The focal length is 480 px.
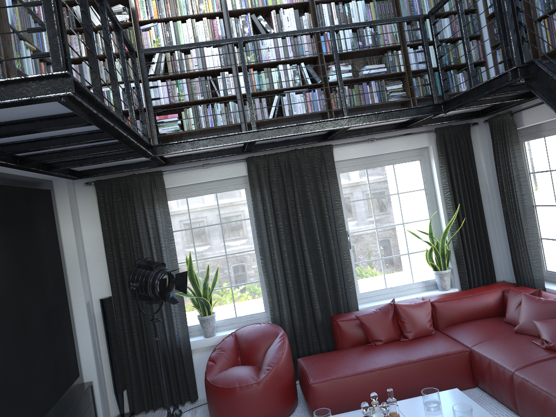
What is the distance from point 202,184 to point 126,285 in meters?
1.28

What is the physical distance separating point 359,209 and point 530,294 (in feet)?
6.10

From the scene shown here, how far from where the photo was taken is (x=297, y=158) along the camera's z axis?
5.08m

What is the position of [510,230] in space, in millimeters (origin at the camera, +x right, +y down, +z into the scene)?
(2445, 434, 5056)

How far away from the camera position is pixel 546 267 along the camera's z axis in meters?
4.96

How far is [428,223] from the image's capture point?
5.46 metres

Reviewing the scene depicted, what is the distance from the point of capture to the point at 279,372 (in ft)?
13.7

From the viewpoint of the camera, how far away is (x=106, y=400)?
4.78 meters

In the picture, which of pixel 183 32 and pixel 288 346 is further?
pixel 183 32

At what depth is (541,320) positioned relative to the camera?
3985 mm

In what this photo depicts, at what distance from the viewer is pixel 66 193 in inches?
183

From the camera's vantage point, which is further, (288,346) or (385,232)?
(385,232)

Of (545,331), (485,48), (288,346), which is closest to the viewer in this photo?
(545,331)

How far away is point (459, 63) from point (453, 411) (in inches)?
138

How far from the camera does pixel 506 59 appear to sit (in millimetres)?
3366

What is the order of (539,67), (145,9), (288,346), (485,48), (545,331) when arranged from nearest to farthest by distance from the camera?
(539,67) → (545,331) → (288,346) → (145,9) → (485,48)

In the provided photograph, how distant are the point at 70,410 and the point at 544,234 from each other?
4.73 meters

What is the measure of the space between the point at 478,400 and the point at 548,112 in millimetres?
2600

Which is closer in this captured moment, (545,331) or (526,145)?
(545,331)

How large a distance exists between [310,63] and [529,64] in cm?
242

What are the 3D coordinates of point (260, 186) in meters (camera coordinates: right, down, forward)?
(-0.18, -0.03, 5.01)

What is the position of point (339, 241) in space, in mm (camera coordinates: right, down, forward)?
(642, 548, 5055)

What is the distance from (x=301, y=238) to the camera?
5.01m
